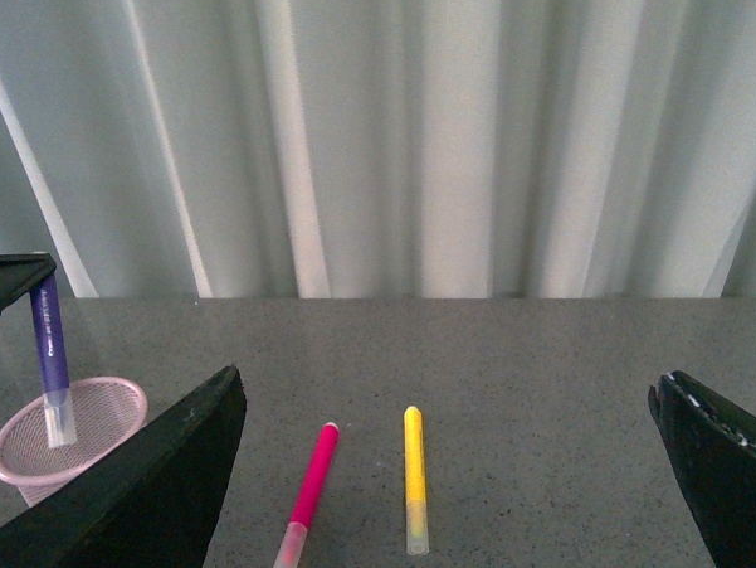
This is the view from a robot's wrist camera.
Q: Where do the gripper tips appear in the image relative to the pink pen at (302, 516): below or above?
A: above
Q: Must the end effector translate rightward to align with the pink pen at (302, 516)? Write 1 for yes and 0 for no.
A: 0
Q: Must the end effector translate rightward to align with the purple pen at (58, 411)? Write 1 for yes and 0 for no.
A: 0
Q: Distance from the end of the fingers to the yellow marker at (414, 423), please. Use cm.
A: 36.2 cm
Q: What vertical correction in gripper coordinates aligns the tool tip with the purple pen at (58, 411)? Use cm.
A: 19.7 cm down
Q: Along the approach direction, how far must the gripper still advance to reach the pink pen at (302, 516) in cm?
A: 15.1 cm
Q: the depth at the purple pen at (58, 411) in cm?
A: 35.8 cm
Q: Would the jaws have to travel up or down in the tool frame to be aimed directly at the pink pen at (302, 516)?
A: down
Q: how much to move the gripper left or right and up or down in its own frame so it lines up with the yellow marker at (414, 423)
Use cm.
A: 0.3 cm to the right, then 26.9 cm down
